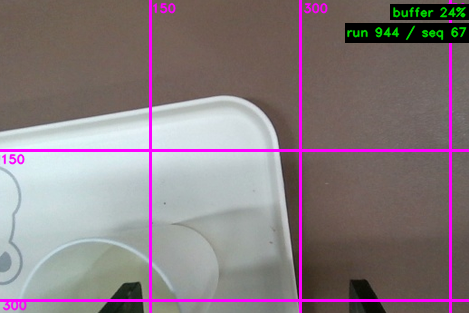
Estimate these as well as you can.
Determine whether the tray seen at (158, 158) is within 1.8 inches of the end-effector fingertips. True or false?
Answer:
false
